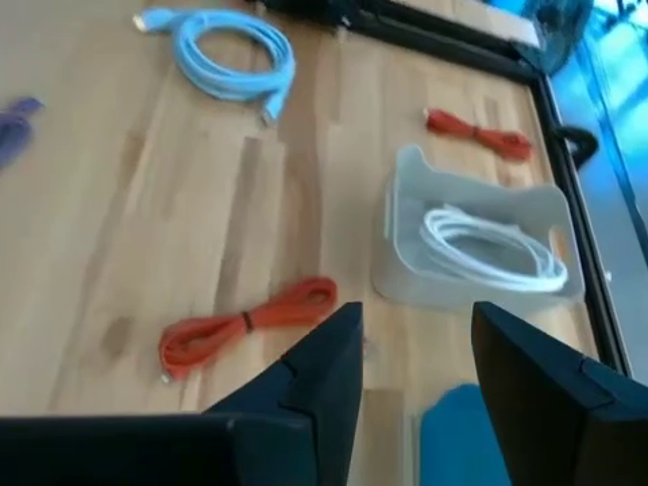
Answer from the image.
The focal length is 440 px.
Estimate the distance between the camera and the white bin at (x=411, y=281). Use centimetres. Answer in JSON.
Answer:
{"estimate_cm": 37.7}
